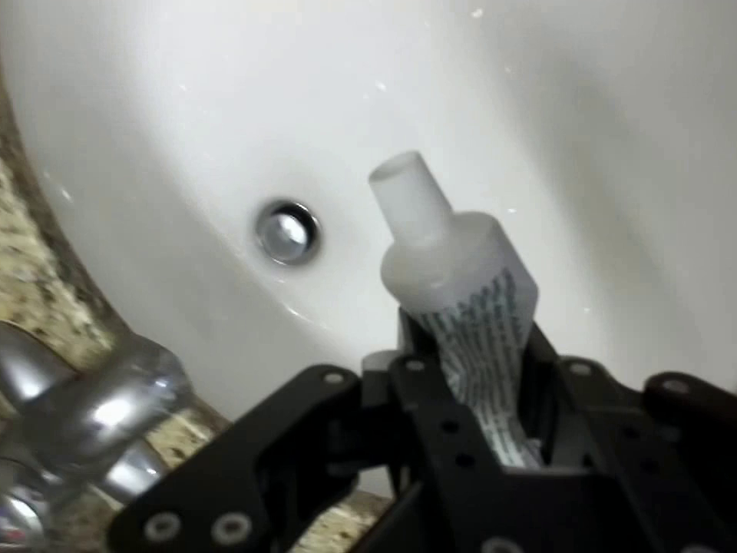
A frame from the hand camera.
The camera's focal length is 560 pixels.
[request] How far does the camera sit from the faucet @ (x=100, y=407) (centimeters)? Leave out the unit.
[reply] 24.0
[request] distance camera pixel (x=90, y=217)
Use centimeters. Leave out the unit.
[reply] 32.1
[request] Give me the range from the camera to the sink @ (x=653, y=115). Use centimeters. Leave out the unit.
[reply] 22.2
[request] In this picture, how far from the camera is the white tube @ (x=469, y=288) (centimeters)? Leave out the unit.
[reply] 14.0
